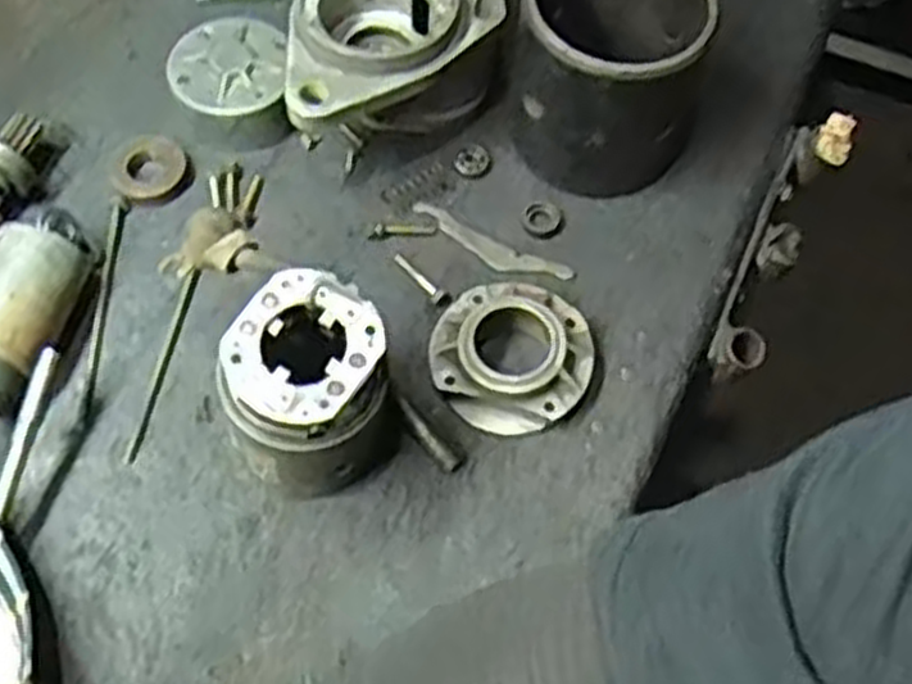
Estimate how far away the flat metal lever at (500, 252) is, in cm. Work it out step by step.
Opposite edges: (413, 210), (570, 281)
Real size ≈ 10.5 cm
Apparent size = √((570 - 413)² + (281 - 210)²) = 172 px
Focal length ≈ 1030 px
Depth = focal length × real size / apparent size = 1030 × 10.5 / 172 = 62.9 cm
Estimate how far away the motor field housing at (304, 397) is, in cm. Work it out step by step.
Opposite edges: (304, 268), (304, 498)
Real size ≈ 11.3 cm
Apparent size = 498 - 268 = 230 px
Depth = focal length × real size / apparent size = 1030 × 11.3 / 230 = 50.6 cm
